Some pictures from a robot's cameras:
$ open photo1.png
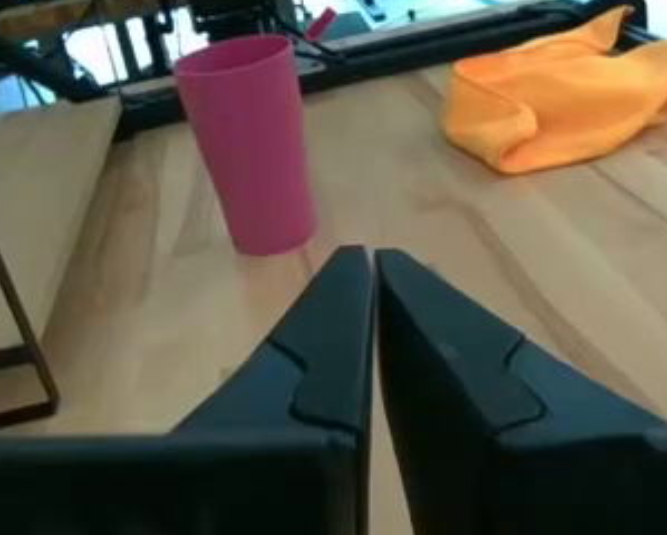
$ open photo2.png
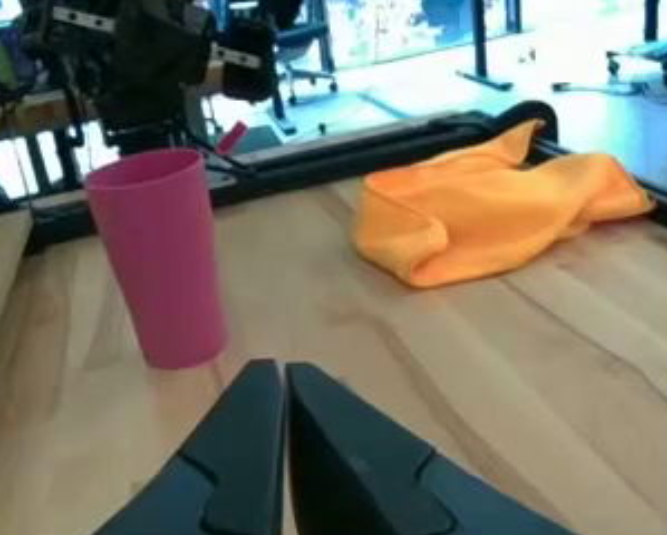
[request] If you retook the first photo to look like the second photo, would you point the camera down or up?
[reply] up
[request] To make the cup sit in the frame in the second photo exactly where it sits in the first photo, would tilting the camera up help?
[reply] no
